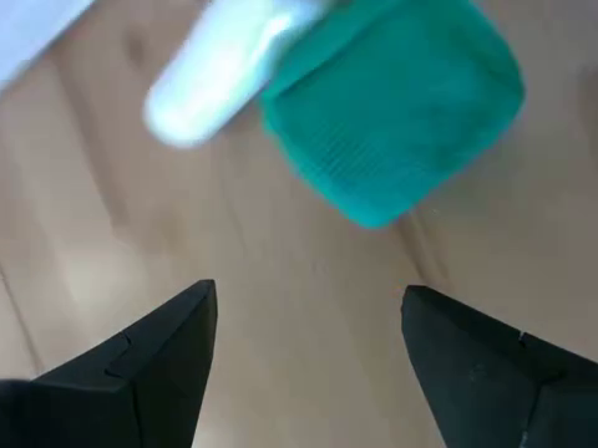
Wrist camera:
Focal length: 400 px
fingers to the green cap at <400, 105> how far
a: 5 cm
b: 8 cm
a: 5 cm
